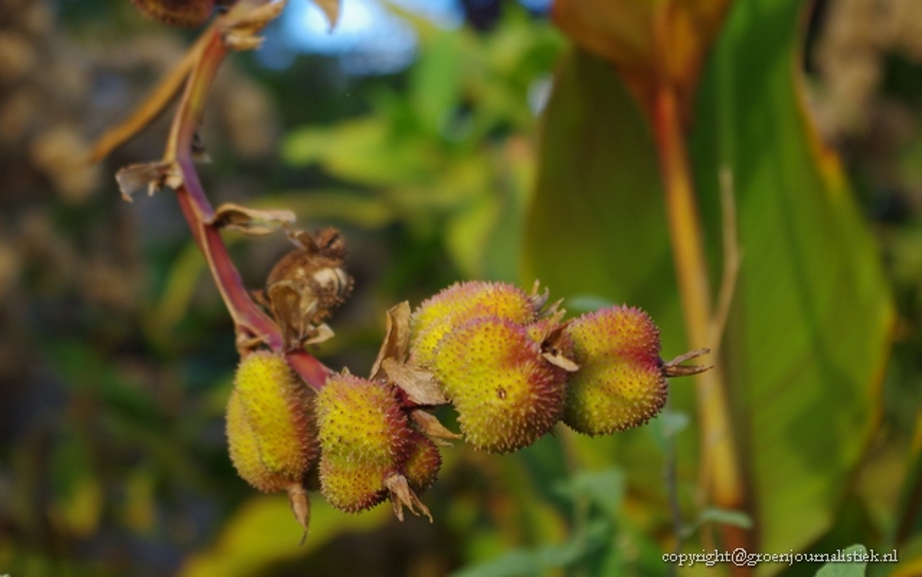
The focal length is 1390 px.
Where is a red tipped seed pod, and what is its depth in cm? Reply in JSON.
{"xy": [499, 383], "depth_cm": 24.1}
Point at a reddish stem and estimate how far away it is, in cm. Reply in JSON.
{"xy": [205, 216], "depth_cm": 27.6}
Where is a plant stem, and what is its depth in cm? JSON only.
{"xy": [700, 317], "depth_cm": 46.3}
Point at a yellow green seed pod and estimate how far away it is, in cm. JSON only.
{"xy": [270, 423], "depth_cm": 25.3}
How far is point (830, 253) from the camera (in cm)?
50.5
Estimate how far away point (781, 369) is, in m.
0.505
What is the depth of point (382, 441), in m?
0.242
